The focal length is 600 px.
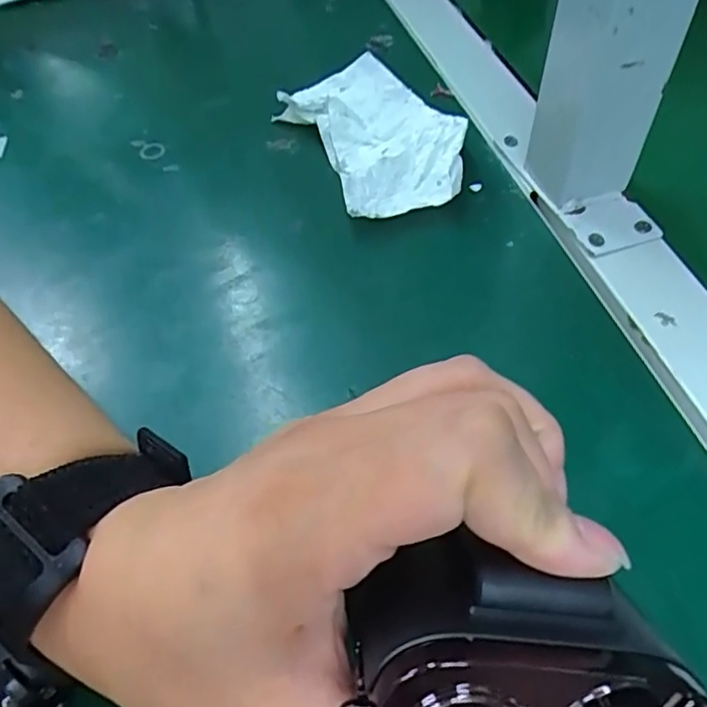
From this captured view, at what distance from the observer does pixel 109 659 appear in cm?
13.7

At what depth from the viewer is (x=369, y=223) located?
29.5 centimetres

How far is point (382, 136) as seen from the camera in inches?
12.62

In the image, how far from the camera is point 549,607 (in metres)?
0.119

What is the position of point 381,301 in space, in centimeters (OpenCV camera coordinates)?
(1.3, -2.5, 28.4)

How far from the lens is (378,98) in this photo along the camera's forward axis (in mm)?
346

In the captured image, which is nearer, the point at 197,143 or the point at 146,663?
the point at 146,663

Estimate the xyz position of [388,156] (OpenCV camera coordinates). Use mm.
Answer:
(17, -98, 301)

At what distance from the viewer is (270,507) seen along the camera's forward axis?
122 millimetres

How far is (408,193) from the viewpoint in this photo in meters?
0.297

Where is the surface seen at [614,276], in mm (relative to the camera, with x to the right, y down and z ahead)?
(118, -35, 273)

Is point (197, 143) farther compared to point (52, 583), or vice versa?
point (197, 143)

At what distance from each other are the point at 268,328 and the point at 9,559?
5.69 inches

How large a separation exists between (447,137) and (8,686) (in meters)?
0.277

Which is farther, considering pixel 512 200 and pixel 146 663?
pixel 512 200

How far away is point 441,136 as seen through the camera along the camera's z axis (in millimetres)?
299

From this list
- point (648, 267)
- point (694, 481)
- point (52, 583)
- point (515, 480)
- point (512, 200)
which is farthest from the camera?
point (512, 200)

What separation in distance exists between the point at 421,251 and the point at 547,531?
0.647 ft

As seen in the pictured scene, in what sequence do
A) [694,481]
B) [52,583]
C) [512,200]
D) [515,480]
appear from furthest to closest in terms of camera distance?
1. [512,200]
2. [694,481]
3. [52,583]
4. [515,480]

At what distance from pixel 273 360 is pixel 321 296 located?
42 millimetres

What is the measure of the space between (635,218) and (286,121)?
0.201 m

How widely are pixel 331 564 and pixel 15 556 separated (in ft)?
0.275

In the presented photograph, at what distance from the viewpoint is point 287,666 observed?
0.123 metres
